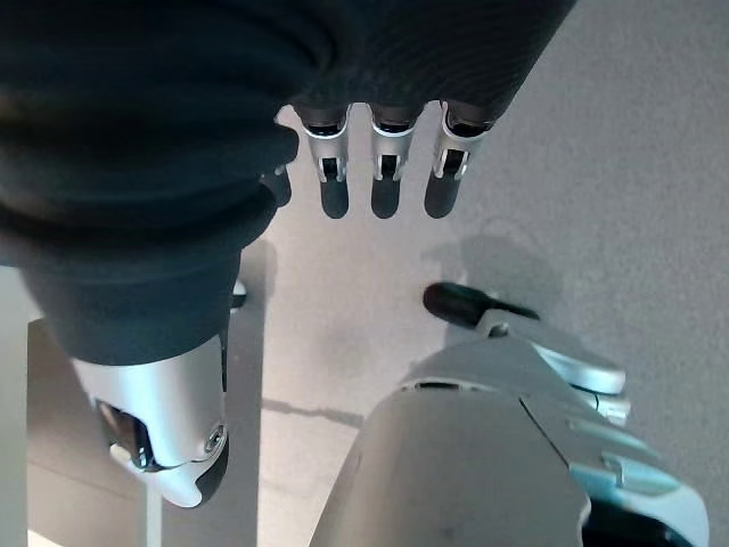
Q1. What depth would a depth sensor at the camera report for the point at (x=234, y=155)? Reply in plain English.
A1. I'd say 70 mm.

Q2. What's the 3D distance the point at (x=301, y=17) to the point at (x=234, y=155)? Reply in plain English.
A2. 26 mm or so.

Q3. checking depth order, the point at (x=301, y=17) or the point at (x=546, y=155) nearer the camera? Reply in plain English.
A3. The point at (x=301, y=17).

